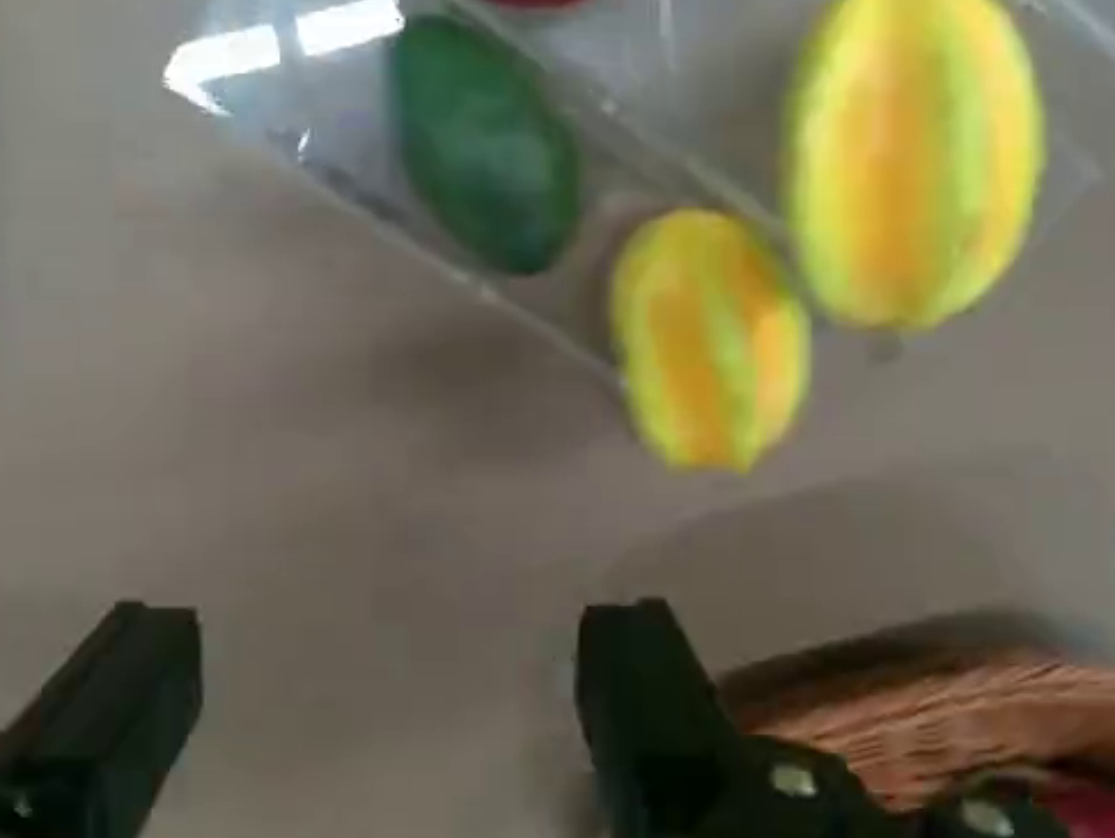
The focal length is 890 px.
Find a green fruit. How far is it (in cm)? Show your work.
Location: (487, 148)
Opposite edges: (406, 29), (556, 259)
Apparent size = √((556 − 406)² + (259 − 29)²) = 275 px
True size ≈ 9.4 cm
Depth = focal length × true size ÷ apparent size = 890 × 9.4 ÷ 275 = 30.4 cm
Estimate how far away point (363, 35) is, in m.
0.358
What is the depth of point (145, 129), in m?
0.362
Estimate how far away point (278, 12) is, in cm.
35.3
